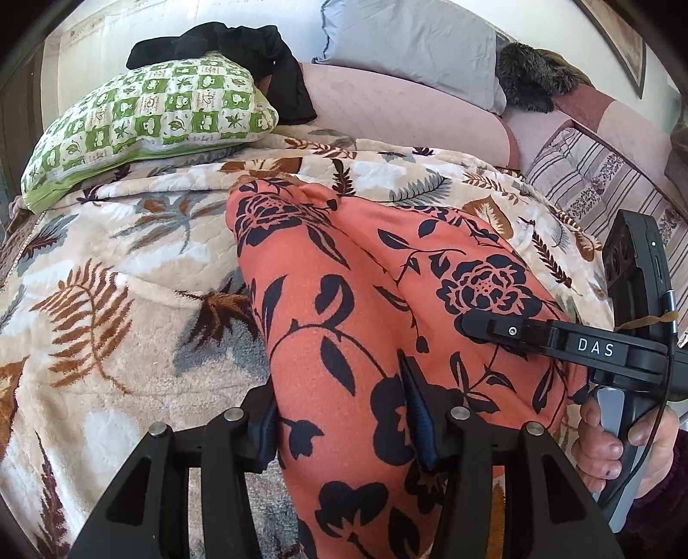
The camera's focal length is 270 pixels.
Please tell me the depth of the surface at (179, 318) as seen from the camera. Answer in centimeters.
17.3cm
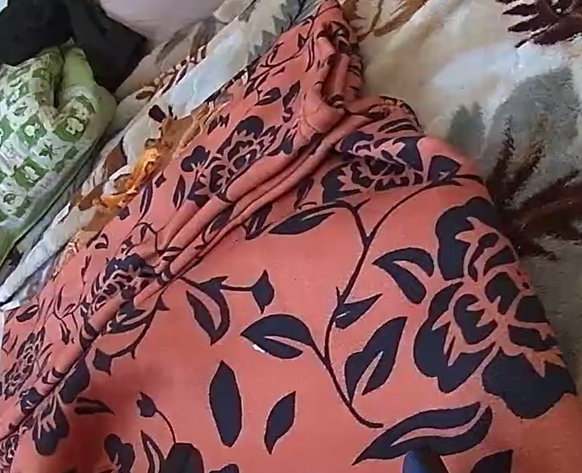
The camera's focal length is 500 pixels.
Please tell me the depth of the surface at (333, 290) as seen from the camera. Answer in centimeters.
17.6cm
